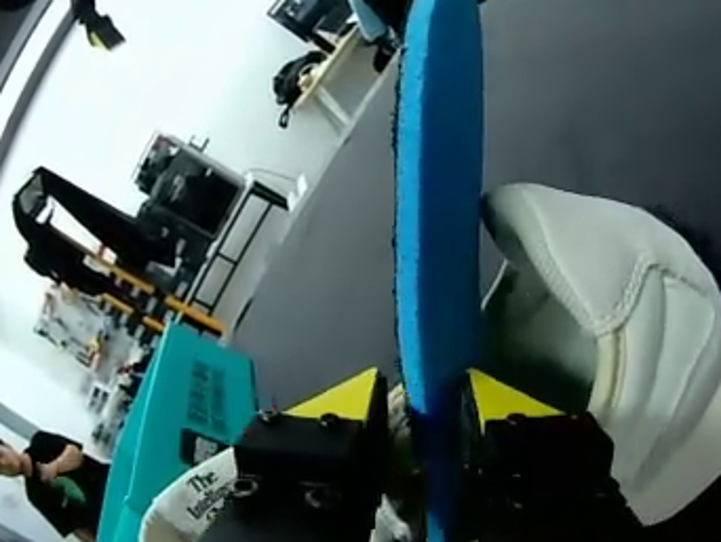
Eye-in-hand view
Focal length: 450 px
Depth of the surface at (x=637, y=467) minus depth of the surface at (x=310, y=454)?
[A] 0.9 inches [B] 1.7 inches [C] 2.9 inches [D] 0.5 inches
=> A
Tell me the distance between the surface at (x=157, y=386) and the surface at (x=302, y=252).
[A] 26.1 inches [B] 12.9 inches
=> B
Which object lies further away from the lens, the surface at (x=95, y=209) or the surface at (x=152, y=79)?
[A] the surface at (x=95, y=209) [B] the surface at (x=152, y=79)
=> B
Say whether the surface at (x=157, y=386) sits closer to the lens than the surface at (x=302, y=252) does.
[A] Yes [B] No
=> A
